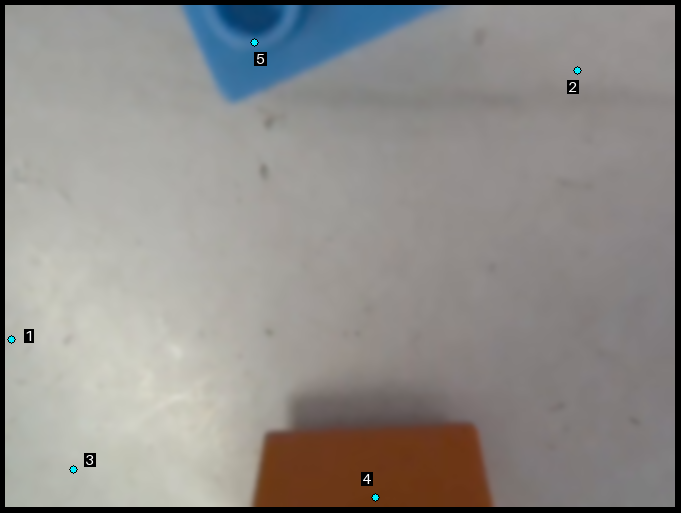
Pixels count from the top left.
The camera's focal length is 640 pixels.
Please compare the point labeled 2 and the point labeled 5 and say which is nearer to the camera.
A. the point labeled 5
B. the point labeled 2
A.

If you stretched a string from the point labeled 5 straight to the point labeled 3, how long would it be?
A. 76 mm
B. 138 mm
A.

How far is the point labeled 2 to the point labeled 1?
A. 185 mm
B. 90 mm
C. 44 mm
B.

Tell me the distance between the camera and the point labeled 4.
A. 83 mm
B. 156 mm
A.

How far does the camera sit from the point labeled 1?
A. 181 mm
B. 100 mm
B.

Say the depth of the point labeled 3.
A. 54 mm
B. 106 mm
B.

